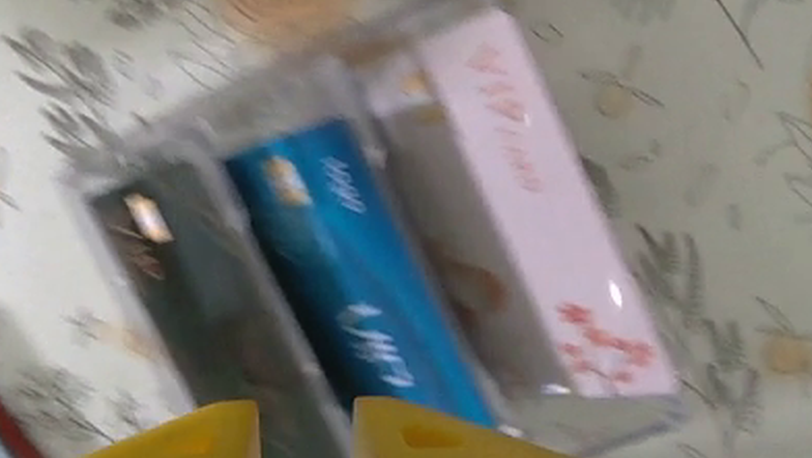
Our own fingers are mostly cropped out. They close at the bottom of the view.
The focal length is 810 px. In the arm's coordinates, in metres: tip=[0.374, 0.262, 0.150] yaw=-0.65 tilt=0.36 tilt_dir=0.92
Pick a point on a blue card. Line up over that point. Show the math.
Blue card: pixel (361, 280)
Where the gripper would land: (302, 251)
Error right in the picture ≈ 0.013 m
Error up in the picture ≈ -0.005 m
Picture right, in the arm's axes = (cos(yaw), sin(yaw)) = (cos(-0.65), sin(-0.65)) = (0.796, -0.605)
Picture up, in the arm's axes = (-sin(yaw), cos(yaw)) = (0.605, 0.796)
Move = error right · picture right + error up · picture up = 0.013 · (0.796, -0.605) + (-0.005) · (0.605, 0.796) = (0.007, -0.012) m
New position = tip + move = (0.374, 0.262) + (0.007, -0.012) = (0.381, 0.250) m
Length of the move = √(0.007² + (-0.012)²) = 0.014 m
Lined up already (within 0.02 m)? 0.014 < 0.02, so yes
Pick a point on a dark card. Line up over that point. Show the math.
Dark card: pixel (193, 303)
Where the gripper would land: (302, 251)
Error right in the picture ≈ -0.028 m
Error up in the picture ≈ -0.015 m
Picture right, in the arm's axes = (cos(yaw), sin(yaw)) = (cos(-0.65), sin(-0.65)) = (0.796, -0.605)
Picture up, in the arm's axes = (-sin(yaw), cos(yaw)) = (0.605, 0.796)
Move = error right · picture right + error up · picture up = -0.028 · (0.796, -0.605) + (-0.015) · (0.605, 0.796) = (-0.031, 0.005) m
New position = tip + move = (0.374, 0.262) + (-0.031, 0.005) = (0.343, 0.267) m
Length of the move = √((-0.031)² + 0.005²) = 0.031 m
Lined up already (within 0.02 m)? 0.031 ≥ 0.02, so no
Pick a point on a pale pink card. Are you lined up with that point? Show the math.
Pale pink card: pixel (545, 224)
Where the gripper would land: (302, 251)
Error right in the picture ≈ 0.050 m
Error up in the picture ≈ 0.010 m
Picture right, in the arm's axes = (cos(yaw), sin(yaw)) = (cos(-0.65), sin(-0.65)) = (0.796, -0.605)
Picture up, in the arm's axes = (-sin(yaw), cos(yaw)) = (0.605, 0.796)
Move = error right · picture right + error up · picture up = 0.050 · (0.796, -0.605) + 0.010 · (0.605, 0.796) = (0.046, -0.022) m
New position = tip + move = (0.374, 0.262) + (0.046, -0.022) = (0.420, 0.240) m
Length of the move = √(0.046² + (-0.022)²) = 0.051 m
Lined up (within 0.02 m)? 0.051 ≥ 0.02, so no
